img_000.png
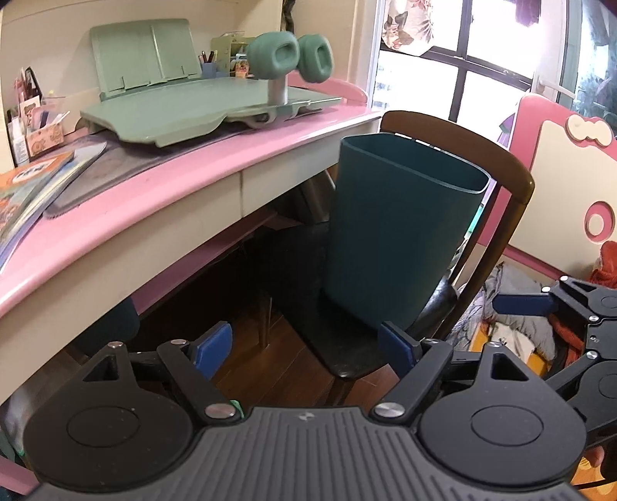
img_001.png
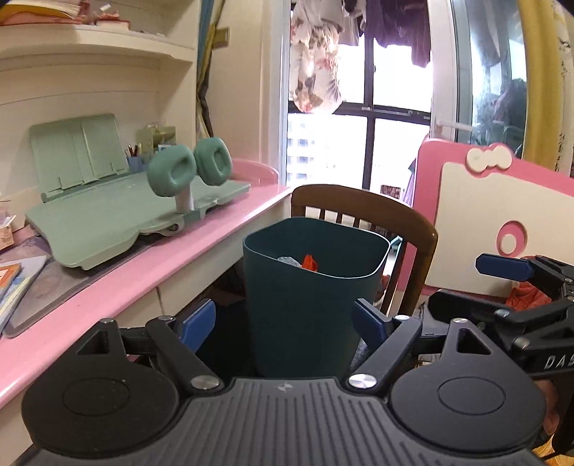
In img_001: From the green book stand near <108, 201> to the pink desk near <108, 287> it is 0.280 m.
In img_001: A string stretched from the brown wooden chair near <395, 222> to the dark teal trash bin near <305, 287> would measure 0.325 m.
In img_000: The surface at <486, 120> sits 1.770 m from the camera.
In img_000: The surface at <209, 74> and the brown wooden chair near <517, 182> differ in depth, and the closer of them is the brown wooden chair near <517, 182>.
